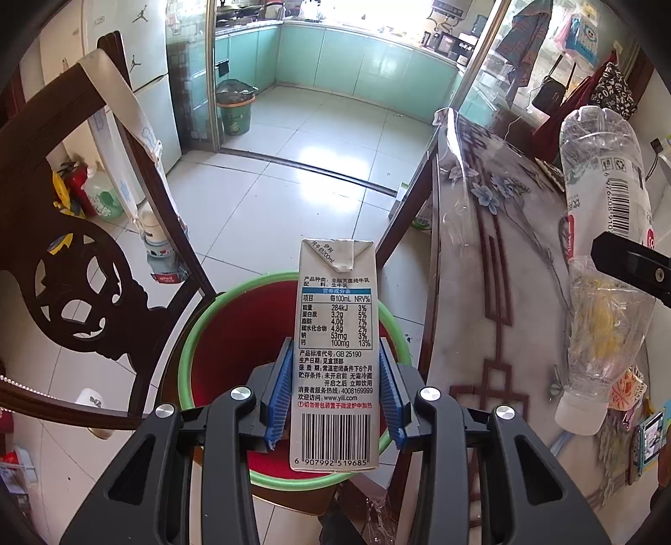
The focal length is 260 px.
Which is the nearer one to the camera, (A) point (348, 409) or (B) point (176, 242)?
(A) point (348, 409)

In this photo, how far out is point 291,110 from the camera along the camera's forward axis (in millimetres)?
1783

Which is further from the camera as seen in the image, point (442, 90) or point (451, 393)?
point (442, 90)

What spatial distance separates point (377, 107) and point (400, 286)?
1.974 metres

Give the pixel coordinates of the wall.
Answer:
[655,117]

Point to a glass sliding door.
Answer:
[193,80]

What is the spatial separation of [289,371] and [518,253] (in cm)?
34.2

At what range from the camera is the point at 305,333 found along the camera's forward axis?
0.110 meters

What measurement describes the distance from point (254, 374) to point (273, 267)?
100.1 cm

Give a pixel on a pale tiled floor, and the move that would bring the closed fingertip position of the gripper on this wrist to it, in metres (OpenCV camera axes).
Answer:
(302, 147), offset (-0.219, -0.918, 1.380)

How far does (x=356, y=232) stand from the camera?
1.224 m

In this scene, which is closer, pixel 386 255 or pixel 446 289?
pixel 446 289

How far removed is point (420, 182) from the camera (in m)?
0.716

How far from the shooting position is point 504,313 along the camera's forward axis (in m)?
0.237

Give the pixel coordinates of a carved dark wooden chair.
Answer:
(71,252)

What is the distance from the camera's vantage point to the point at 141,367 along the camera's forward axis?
0.340 metres

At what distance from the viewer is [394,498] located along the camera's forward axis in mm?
175

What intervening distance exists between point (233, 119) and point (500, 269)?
1.778m

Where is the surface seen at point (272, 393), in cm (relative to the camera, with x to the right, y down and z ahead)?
(-2.1, 3.7, 7.9)

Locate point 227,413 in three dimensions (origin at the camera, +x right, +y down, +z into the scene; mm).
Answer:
(-33, 39, 66)

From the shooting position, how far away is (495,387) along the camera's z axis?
0.195 metres
